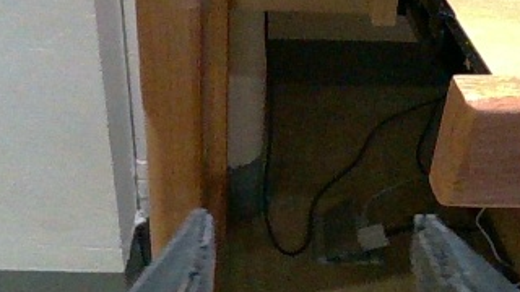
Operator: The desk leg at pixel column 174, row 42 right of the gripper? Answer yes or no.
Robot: No
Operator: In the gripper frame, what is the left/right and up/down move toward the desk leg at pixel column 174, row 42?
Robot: 0.054 meters left, 0.090 meters down.
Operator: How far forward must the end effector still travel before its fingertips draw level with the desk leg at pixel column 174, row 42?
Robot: 0.264 meters forward.
